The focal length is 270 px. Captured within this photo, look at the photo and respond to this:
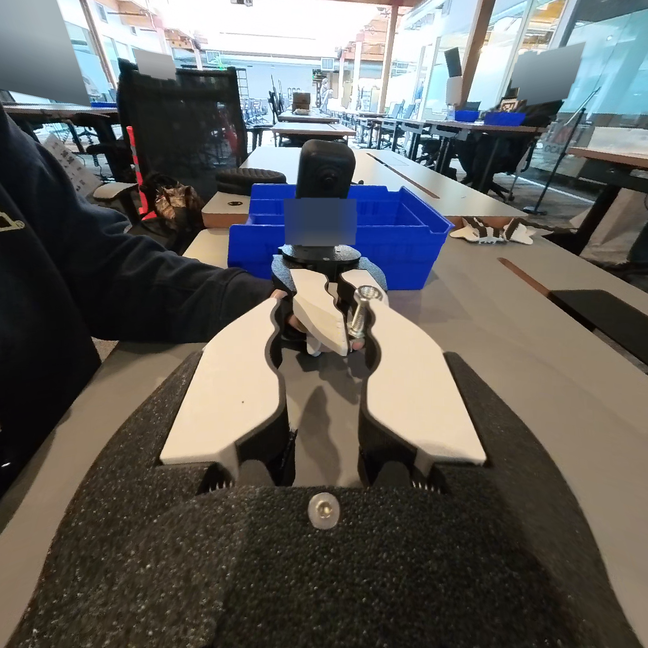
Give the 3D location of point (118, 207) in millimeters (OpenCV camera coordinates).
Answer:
(-924, -527, 1225)

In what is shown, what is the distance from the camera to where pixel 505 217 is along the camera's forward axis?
63.2cm

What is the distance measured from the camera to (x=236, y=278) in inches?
11.92

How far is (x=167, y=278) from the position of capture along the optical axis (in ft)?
0.959

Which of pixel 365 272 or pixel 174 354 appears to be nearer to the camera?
pixel 365 272

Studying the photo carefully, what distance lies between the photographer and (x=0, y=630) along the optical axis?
0.140 metres

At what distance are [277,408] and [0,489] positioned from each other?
0.261m

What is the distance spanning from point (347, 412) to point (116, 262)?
0.933 feet

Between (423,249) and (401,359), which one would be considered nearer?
(401,359)

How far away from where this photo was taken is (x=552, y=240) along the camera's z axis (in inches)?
80.11

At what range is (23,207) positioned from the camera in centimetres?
23.5

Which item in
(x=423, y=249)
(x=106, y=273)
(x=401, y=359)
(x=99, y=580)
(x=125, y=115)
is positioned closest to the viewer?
(x=99, y=580)

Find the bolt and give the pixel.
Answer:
[359,315]

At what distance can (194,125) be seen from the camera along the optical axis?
1146 millimetres

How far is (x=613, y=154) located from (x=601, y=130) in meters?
0.287

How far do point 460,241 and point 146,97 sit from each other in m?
1.321

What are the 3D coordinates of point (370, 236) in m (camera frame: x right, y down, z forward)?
(0.059, -0.111, 0.345)

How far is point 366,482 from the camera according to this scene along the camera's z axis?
0.659ft
